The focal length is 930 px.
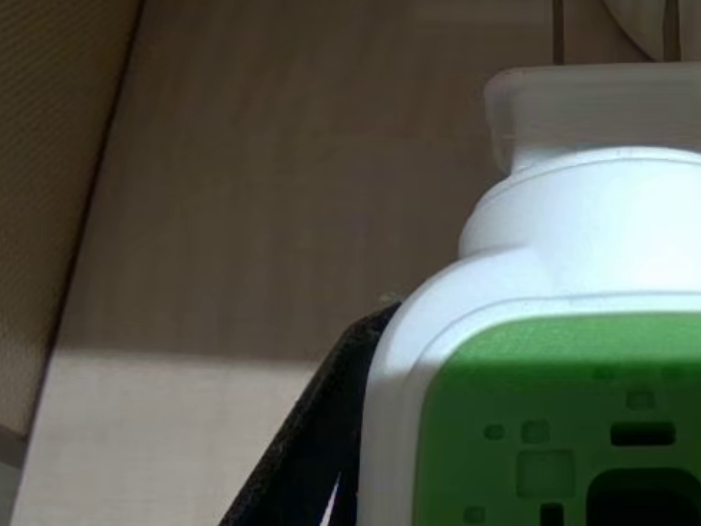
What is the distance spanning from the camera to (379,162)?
0.657 ft

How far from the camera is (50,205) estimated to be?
0.195m

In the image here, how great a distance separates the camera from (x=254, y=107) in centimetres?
21.2

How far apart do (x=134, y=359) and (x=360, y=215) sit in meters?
0.052

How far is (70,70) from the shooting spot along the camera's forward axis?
203 mm

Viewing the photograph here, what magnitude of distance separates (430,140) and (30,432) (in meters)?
0.097

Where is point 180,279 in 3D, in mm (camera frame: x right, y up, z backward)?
(-33, -4, -197)

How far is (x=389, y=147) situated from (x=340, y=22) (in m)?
0.035

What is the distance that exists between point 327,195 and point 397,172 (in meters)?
0.015

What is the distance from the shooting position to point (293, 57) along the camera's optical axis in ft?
0.709

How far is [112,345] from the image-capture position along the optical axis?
0.634 ft

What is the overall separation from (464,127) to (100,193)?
77mm

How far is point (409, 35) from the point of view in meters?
0.213

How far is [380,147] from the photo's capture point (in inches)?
7.93

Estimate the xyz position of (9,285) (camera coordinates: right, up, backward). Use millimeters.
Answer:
(-60, -5, -182)

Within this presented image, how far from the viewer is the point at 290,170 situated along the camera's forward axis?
0.668 feet

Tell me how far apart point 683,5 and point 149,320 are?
120 millimetres

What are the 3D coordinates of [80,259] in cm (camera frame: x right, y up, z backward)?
(-5.3, 0.0, -20.3)
